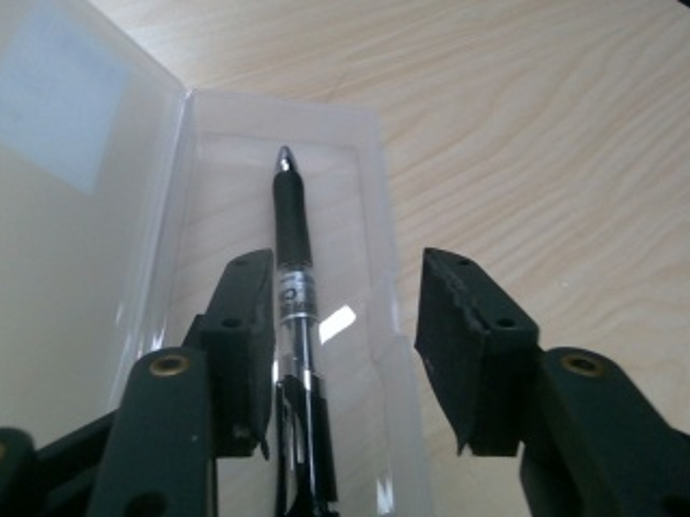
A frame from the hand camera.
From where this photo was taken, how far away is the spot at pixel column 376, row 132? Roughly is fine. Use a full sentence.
Relative to the camera, the spot at pixel column 376, row 132 sits at a depth of 21 cm.
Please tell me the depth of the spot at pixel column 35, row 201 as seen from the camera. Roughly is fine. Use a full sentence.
The distance from the camera to the spot at pixel column 35, row 201 is 11 cm.
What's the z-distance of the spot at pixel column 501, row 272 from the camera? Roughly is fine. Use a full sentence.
The depth at the spot at pixel column 501, row 272 is 18 cm.
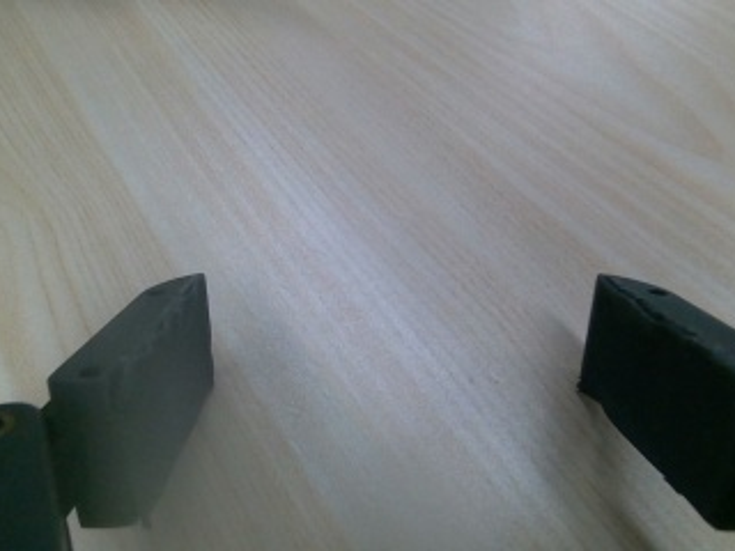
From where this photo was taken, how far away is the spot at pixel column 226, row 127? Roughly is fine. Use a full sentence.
Relative to the camera, the spot at pixel column 226, row 127 sits at a depth of 14 cm.
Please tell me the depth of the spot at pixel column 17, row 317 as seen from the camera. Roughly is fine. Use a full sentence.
The distance from the camera to the spot at pixel column 17, row 317 is 11 cm.
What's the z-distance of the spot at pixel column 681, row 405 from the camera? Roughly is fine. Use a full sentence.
The depth at the spot at pixel column 681, row 405 is 7 cm.
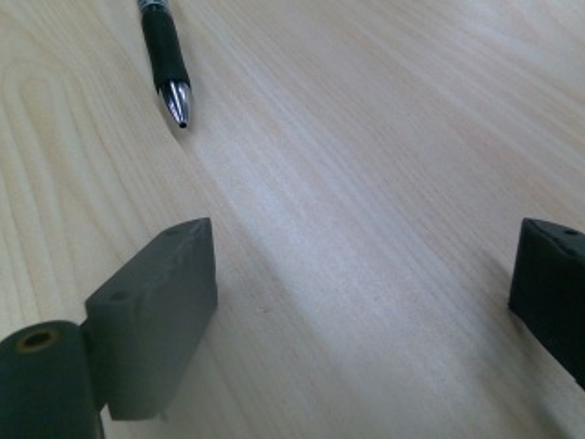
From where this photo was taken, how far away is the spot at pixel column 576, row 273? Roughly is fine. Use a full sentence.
Relative to the camera, the spot at pixel column 576, row 273 sits at a depth of 7 cm.
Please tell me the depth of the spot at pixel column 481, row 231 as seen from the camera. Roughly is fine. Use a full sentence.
The distance from the camera to the spot at pixel column 481, row 231 is 11 cm.
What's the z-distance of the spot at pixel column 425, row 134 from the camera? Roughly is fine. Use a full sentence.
The depth at the spot at pixel column 425, row 134 is 13 cm.
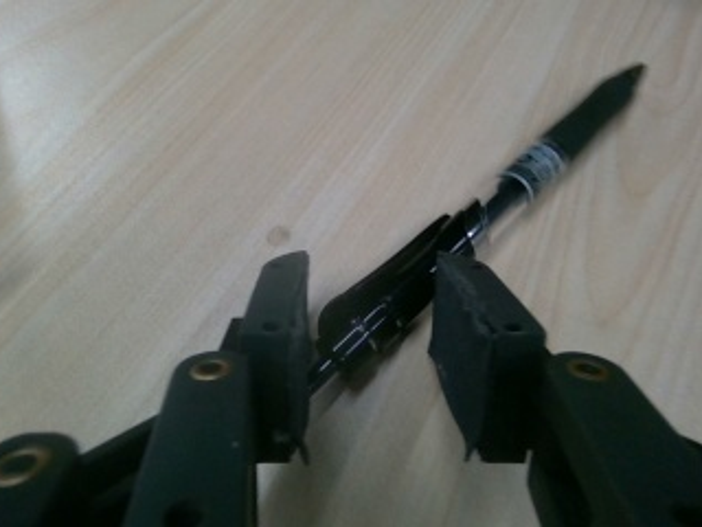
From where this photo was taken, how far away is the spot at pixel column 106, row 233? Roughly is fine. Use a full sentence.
Relative to the camera, the spot at pixel column 106, row 233 sits at a depth of 12 cm.
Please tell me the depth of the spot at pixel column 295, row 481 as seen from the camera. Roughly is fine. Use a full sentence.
The distance from the camera to the spot at pixel column 295, row 481 is 10 cm.
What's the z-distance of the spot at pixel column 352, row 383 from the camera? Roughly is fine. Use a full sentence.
The depth at the spot at pixel column 352, row 383 is 11 cm.
